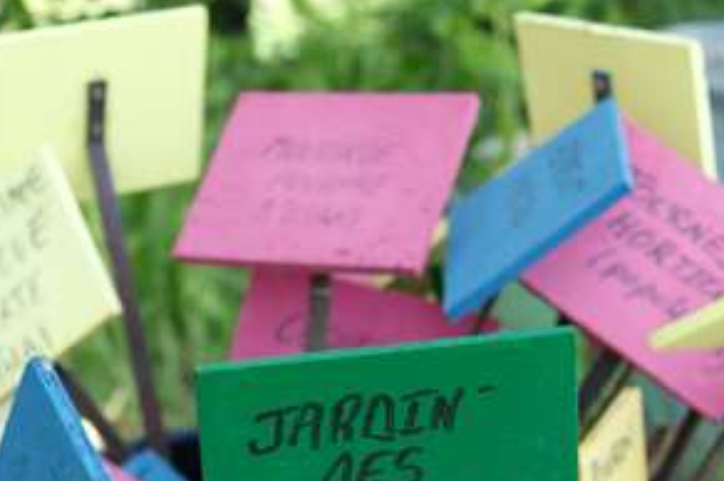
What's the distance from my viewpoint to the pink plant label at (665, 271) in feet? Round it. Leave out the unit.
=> 5
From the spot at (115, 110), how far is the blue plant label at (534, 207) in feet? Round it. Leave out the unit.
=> 1
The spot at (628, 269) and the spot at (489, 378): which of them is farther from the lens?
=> spot at (628, 269)
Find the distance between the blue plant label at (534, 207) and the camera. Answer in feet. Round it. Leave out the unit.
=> 5
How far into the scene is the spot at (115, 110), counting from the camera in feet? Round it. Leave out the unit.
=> 6
